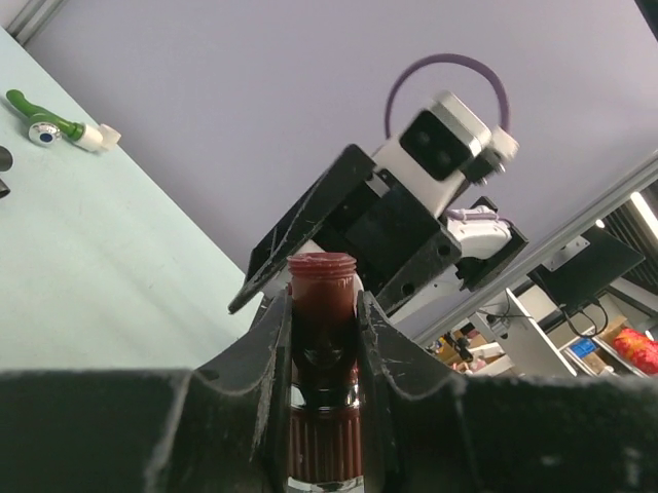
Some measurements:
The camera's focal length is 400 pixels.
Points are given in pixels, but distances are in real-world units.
distance from pixel (x=207, y=345) to pixel (x=113, y=153) ... 0.410 meters.
pixel (x=565, y=169) camera distance ... 0.841 meters.
pixel (x=524, y=84) distance from viewpoint ... 0.793 meters.
depth of pixel (x=207, y=345) ... 0.567 meters.
